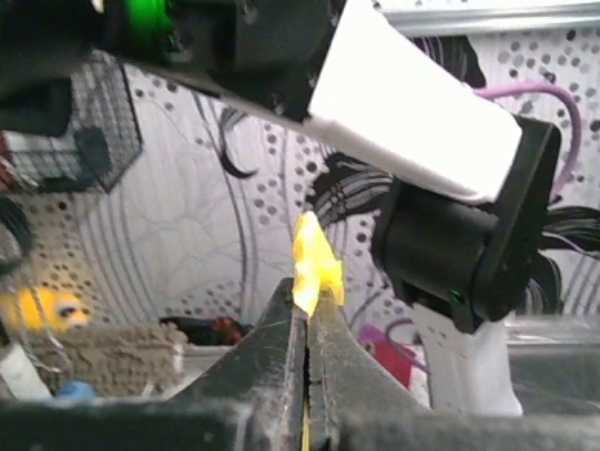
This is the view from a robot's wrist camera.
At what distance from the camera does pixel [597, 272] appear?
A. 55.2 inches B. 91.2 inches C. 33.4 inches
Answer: C. 33.4 inches
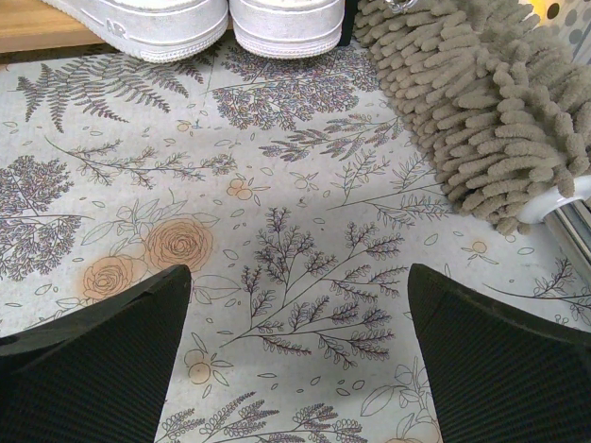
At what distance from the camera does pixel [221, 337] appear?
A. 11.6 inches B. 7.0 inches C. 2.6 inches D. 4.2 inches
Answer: B. 7.0 inches
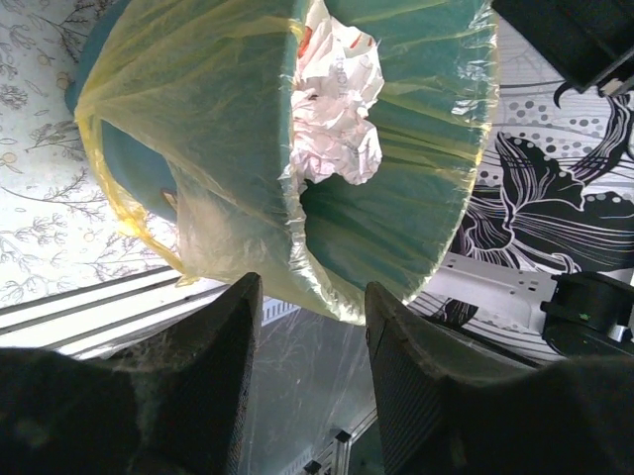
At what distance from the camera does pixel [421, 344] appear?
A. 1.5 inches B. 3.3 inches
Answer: B. 3.3 inches
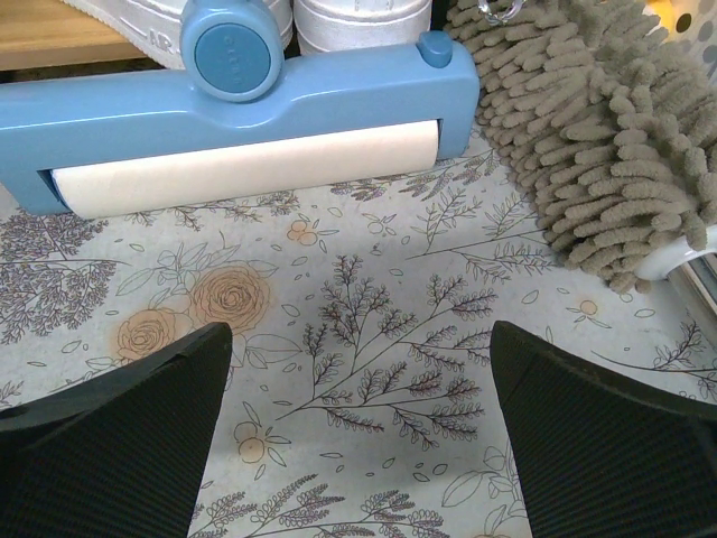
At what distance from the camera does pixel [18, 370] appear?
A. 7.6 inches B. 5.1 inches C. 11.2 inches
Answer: A. 7.6 inches
